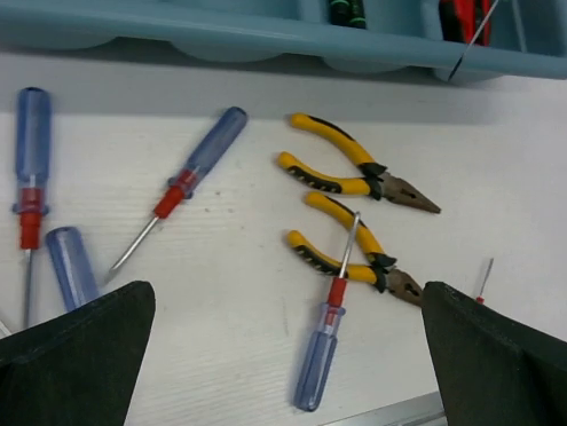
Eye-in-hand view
Question: From where the camera sits, does point [253, 39] lie nearer than point [291, 190]?
Answer: Yes

Question: Say how far point [191, 346] is from point [395, 199].
Answer: 8.3 inches

Question: Can you tell me which is farther away, point [191, 346] or point [395, 199]?
Answer: Point [395, 199]

Question: Quick one: point [264, 206] or point [63, 249], which is farther out from the camera?
Answer: Point [264, 206]

Question: Where along the depth axis is point [226, 165], counting from the camera?
Answer: 13.6 inches

